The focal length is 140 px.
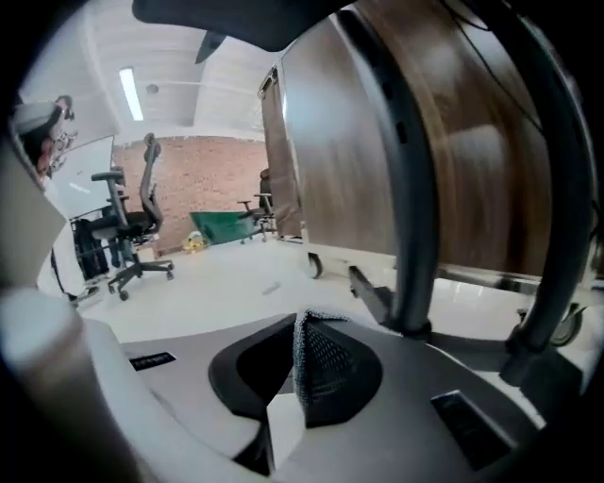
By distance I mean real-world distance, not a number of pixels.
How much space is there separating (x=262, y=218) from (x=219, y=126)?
3229 mm

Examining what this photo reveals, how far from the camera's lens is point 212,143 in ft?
9.626

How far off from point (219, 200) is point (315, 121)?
3625mm

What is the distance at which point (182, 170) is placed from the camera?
2.595 meters

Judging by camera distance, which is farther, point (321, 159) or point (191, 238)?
point (191, 238)

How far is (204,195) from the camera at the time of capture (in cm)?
300.7

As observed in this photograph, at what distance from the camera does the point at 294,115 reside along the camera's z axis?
1.424 ft

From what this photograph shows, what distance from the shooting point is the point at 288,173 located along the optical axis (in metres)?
0.641

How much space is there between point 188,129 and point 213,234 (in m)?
2.854

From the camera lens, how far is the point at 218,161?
10.203 feet

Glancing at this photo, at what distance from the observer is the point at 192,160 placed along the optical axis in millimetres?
2697

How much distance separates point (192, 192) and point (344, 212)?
3.795 m

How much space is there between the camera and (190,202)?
2.811 meters

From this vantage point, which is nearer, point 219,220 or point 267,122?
point 267,122

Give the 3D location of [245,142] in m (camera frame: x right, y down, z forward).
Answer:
(-1.595, -2.799, 3.492)

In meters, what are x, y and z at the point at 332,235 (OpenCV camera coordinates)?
(0.098, -0.013, 0.432)
